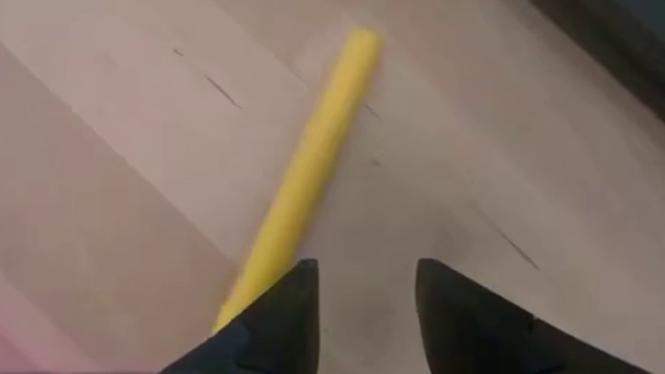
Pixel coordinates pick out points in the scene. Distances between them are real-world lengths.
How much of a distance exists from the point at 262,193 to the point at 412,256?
0.137 ft

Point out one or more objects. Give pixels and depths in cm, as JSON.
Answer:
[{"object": "yellow pen", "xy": [297, 179], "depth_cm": 11.6}]

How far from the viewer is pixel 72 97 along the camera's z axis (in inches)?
4.68

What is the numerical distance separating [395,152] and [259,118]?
1.41 inches

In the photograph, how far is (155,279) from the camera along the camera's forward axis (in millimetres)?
118

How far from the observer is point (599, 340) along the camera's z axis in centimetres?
11.5

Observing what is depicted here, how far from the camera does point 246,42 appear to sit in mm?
118

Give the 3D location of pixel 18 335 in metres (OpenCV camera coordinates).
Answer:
(-0.086, 0.040, 0.119)

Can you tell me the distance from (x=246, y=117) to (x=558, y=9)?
0.268ft

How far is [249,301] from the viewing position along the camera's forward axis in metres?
0.117

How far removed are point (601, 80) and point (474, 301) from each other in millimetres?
71

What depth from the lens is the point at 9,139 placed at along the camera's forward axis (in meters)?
0.119

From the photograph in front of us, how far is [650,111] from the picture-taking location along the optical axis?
0.115 meters

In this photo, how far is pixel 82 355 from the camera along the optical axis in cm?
11.9

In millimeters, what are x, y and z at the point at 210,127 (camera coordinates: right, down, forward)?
(-32, -15, 118)
